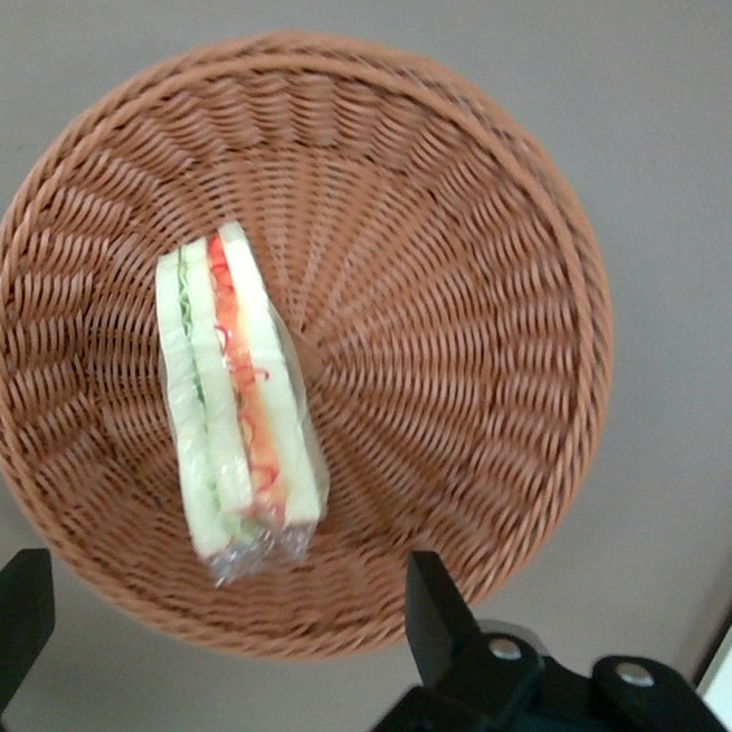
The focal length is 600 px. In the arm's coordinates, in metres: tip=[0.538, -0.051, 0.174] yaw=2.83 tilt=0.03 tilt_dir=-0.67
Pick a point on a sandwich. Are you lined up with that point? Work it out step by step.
Sandwich: at (236, 397)
Where the gripper would land: (247, 493)
Offset right in the picture ≈ -0.005 m
Offset up in the picture ≈ 0.030 m
Picture right, in the arm's axes = (cos(yaw), sin(yaw)) = (cos(2.83), sin(2.83)) = (-0.952, 0.307)
Picture up, in the arm's axes = (-sin(yaw), cos(yaw)) = (-0.307, -0.952)
Move = offset right × picture right + offset up × picture up = -0.005 × (-0.952, 0.307) + 0.030 × (-0.307, -0.952) = (-0.004, -0.030) m
Goal = tip + move = (0.538, -0.051) + (-0.004, -0.030) = (0.534, -0.081) m
Distance to move = √((-0.004)² + (-0.030)²) = 0.030 m
Lined up (within 0.02 m)? 0.030 ≥ 0.02, so no
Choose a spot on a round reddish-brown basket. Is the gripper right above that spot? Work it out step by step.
Round reddish-brown basket: at (445, 298)
Where the gripper would land: (247, 493)
Offset right in the picture ≈ 0.095 m
Offset up in the picture ≈ 0.063 m
Picture right, in the arm's axes = (cos(yaw), sin(yaw)) = (cos(2.83), sin(2.83)) = (-0.952, 0.307)
Picture up, in the arm's axes = (-sin(yaw), cos(yaw)) = (-0.307, -0.952)
Move = offset right × picture right + offset up × picture up = 0.095 × (-0.952, 0.307) + 0.063 × (-0.307, -0.952) = (-0.110, -0.031) m
Goal = tip + move = (0.538, -0.051) + (-0.110, -0.031) = (0.428, -0.082) m
Distance to move = √((-0.110)² + (-0.031)²) = 0.114 m
Lined up (within 0.02 m)? 0.114 ≥ 0.02, so no
